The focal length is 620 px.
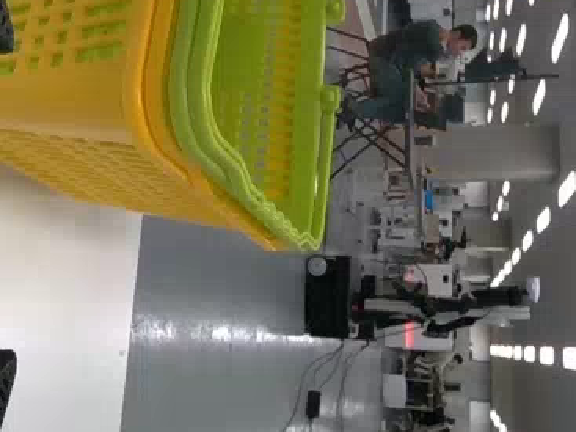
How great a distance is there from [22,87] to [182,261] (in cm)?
222.5

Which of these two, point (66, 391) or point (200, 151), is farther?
point (66, 391)

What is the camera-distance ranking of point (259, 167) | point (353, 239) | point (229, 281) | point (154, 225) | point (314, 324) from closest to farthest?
point (259, 167), point (154, 225), point (229, 281), point (314, 324), point (353, 239)

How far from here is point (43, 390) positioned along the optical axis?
0.497 metres

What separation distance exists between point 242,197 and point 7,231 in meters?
0.223

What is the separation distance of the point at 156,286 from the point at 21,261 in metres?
1.821

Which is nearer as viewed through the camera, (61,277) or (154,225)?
(61,277)

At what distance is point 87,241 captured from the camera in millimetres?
551

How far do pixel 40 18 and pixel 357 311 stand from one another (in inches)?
174.23

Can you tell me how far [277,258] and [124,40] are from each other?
3573 mm

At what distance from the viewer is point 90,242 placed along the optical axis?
1.825ft

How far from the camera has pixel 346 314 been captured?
4410mm

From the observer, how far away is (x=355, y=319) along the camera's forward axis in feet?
15.140

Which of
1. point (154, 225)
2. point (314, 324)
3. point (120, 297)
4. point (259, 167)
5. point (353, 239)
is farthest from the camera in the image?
point (353, 239)

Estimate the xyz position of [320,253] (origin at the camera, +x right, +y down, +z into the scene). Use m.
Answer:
(0.265, 0.307, 5.127)

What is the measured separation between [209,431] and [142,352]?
81.1cm

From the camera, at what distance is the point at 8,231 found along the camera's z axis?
44.9 centimetres

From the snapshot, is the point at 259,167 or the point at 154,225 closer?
the point at 259,167

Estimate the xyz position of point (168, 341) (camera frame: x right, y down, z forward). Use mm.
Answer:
(-458, 480, 2361)

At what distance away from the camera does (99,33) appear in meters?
0.277

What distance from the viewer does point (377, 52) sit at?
4847 mm

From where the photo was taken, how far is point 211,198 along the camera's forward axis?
330 millimetres

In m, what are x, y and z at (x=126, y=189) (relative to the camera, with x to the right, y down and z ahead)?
(-0.109, -0.018, 0.411)
